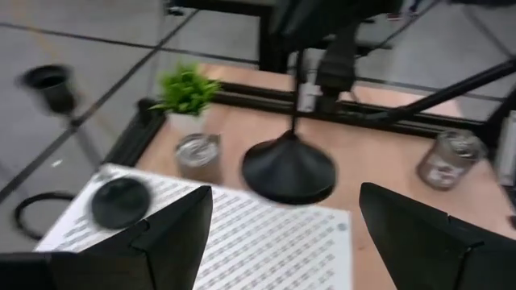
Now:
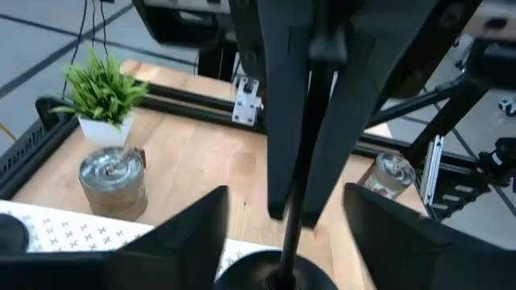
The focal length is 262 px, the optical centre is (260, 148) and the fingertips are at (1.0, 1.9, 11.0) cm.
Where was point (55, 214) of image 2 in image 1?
[166, 178]
